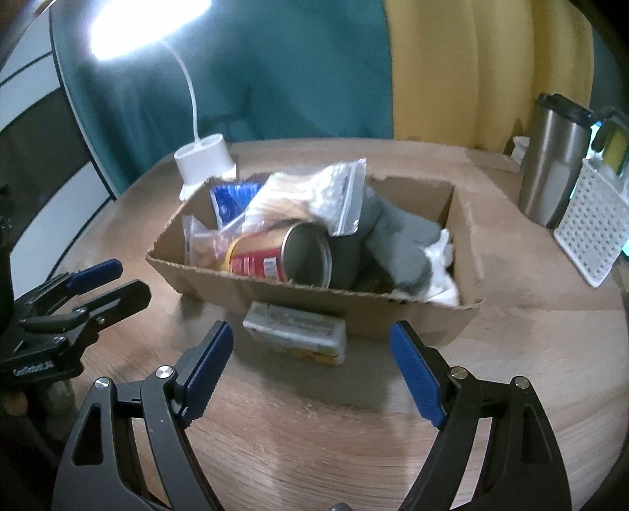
Question: Which is the closer of the two, pixel (170, 140) or pixel (366, 201)?
Answer: Pixel (366, 201).

Question: How far from the camera would you say pixel (430, 409) is? Round it.
Answer: Roughly 6 centimeters.

Question: which is deeper pixel (492, 153) or pixel (442, 320)
Answer: Pixel (492, 153).

Question: distance camera pixel (441, 221)
Round it.
Answer: Roughly 20 centimeters.

Question: Q: distance between pixel (442, 320) and pixel (366, 201)? Round it.
Answer: Roughly 10 centimeters.

Question: For this image, is pixel (228, 140) less than 24 centimeters away from the camera? True or false?
Answer: False.

